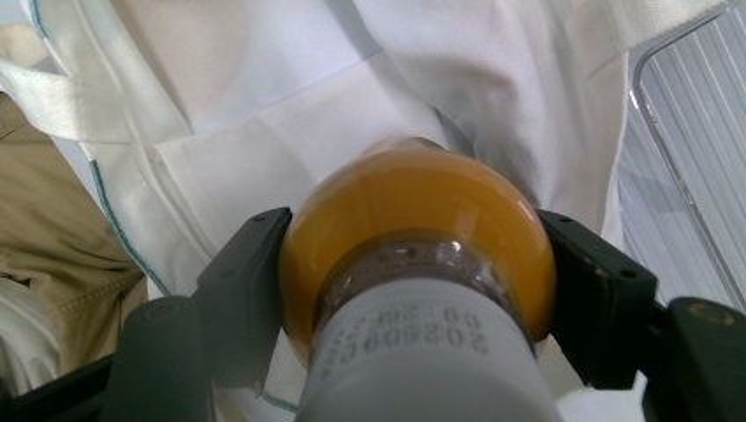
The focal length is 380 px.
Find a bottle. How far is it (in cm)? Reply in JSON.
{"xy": [417, 262], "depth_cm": 6.8}
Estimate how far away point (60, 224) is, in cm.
34.3
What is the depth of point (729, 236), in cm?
21.5
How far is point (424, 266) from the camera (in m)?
0.067
